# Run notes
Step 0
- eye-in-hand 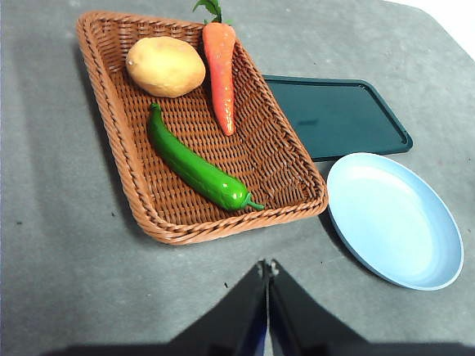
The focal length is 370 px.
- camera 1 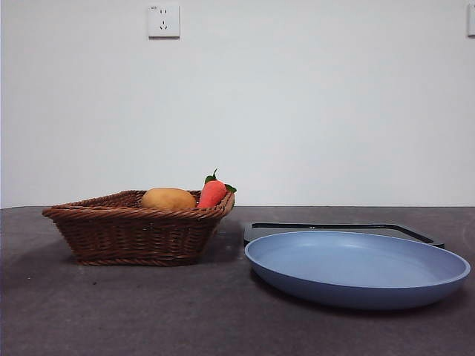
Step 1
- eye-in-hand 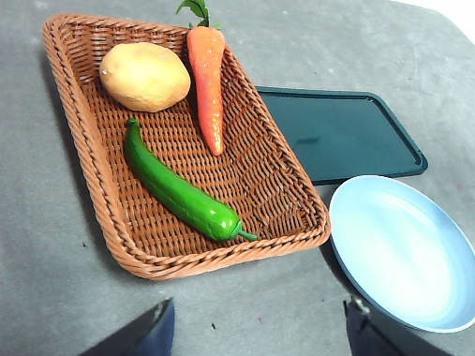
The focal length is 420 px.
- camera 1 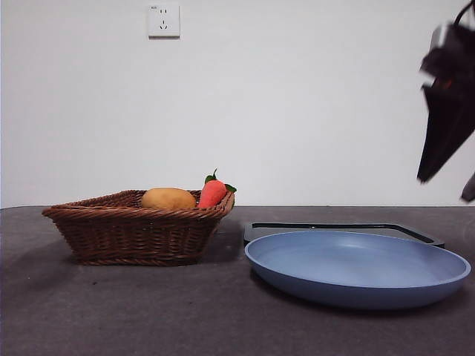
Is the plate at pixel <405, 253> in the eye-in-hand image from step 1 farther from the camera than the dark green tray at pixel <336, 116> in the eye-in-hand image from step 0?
no
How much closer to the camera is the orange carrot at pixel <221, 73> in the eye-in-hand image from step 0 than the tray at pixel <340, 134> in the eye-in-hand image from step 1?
14.2 cm
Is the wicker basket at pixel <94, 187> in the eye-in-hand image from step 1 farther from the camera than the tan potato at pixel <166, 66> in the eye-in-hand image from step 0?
no
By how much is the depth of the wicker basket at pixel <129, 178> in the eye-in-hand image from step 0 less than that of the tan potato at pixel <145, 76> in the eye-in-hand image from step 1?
8.5 cm
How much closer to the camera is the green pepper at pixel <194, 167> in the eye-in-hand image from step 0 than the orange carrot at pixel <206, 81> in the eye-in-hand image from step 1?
7.7 cm
